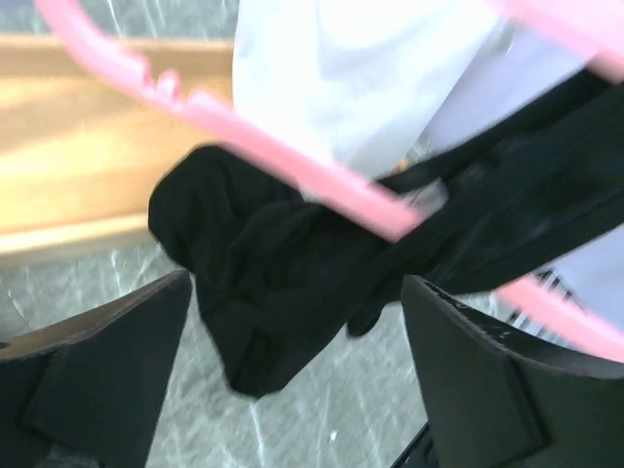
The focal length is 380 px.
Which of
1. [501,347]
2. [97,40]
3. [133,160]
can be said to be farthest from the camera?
[133,160]

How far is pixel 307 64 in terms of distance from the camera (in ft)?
1.282

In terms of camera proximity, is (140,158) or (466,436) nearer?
(466,436)

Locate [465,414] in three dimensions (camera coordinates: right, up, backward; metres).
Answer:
(0.037, -0.042, -0.089)

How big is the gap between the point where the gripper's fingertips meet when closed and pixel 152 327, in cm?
5.5

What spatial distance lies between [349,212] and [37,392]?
132 mm

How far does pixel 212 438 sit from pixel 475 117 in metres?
0.576

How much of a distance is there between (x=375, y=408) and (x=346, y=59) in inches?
15.16

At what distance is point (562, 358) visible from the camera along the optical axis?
71mm

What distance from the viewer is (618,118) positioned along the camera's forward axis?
0.408ft

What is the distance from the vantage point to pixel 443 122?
64.3 centimetres

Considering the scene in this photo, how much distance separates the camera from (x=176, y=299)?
0.136 metres

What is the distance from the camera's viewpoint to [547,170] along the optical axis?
14.2 centimetres

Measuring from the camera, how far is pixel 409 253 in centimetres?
17.6

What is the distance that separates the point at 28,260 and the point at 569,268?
0.744 metres

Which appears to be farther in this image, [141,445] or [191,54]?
[191,54]

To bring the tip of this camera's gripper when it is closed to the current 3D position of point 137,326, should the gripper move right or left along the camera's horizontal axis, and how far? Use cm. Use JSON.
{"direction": "left", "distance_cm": 4.2}

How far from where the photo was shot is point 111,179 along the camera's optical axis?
0.427 meters

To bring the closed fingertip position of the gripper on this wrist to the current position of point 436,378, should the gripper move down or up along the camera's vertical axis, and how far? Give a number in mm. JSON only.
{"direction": "down", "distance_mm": 24}

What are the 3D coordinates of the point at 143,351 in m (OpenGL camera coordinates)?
(-0.048, -0.033, -0.110)

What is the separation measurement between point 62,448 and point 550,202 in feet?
0.572

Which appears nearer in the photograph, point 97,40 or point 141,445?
point 141,445

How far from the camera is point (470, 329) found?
9.0 cm

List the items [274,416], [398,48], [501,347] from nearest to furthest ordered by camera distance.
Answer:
1. [501,347]
2. [398,48]
3. [274,416]

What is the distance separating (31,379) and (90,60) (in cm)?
15.7

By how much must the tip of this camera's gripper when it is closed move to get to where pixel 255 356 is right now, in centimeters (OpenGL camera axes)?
(-4.8, -10.0, -22.3)

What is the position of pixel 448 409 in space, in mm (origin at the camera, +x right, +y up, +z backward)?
(37, -46, -101)
